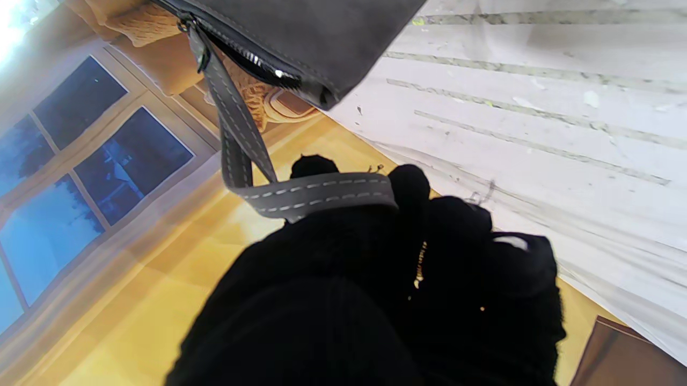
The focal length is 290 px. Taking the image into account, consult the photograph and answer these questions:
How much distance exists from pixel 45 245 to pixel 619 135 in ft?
2.919

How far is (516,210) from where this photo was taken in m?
0.409

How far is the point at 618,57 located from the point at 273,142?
0.542 meters

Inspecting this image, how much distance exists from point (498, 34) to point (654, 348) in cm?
55.0

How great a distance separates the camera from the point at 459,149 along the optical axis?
389mm

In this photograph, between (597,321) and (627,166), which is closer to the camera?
(627,166)

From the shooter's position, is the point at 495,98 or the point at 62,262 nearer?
the point at 495,98

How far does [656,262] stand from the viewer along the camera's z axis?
11.70 inches

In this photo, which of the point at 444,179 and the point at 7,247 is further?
the point at 7,247

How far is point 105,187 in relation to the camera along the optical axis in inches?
24.19

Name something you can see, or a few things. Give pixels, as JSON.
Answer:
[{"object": "pouch", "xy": [316, 37]}, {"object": "zipper", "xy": [251, 58]}]

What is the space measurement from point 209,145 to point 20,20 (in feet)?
2.811

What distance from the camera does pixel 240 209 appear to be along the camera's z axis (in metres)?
0.558

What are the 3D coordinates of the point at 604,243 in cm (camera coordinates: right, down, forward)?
(30.2, 5.4, 33.2)

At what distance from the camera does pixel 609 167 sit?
0.822 ft

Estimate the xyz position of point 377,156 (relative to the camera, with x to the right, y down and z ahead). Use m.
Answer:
(0.073, -0.080, 0.601)

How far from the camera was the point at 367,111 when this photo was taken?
1.608 feet

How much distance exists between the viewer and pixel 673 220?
0.805 feet
